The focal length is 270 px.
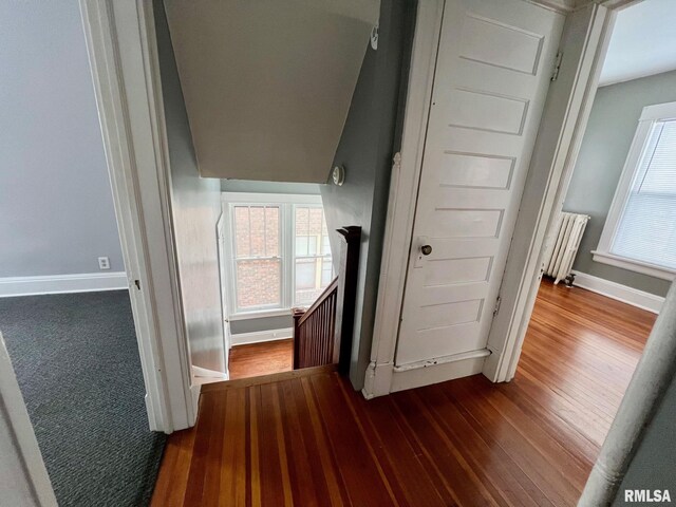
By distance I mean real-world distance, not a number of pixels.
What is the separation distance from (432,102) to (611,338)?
276cm

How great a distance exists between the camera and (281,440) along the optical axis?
4.31 feet

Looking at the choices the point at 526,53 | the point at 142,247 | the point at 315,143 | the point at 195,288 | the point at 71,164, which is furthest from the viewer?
the point at 71,164

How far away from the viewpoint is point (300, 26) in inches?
51.8

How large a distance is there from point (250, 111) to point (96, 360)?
6.21 ft

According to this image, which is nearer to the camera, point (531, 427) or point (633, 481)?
point (633, 481)

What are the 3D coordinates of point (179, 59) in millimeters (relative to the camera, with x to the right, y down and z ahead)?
(-773, -943, 1315)

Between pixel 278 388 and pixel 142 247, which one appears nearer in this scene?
pixel 142 247

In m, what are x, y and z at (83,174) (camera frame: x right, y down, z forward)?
(-2.30, -0.71, 2.45)

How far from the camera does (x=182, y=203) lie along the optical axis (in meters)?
1.31

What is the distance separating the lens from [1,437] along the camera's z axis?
469 millimetres

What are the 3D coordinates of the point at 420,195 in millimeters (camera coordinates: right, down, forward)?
(399, -277, 1302)

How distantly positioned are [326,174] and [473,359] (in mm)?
1675

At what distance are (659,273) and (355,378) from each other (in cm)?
364

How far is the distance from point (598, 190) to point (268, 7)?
4.26 metres

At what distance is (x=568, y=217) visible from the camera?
3643mm

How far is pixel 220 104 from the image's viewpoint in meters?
1.55

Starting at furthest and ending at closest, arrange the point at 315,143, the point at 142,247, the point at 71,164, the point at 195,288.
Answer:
the point at 71,164, the point at 315,143, the point at 195,288, the point at 142,247

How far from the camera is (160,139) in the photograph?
991mm

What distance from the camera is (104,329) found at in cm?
213

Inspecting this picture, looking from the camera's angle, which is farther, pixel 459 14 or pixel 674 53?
pixel 674 53

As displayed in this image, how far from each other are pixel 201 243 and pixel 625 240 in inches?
180

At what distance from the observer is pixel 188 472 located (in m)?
1.15
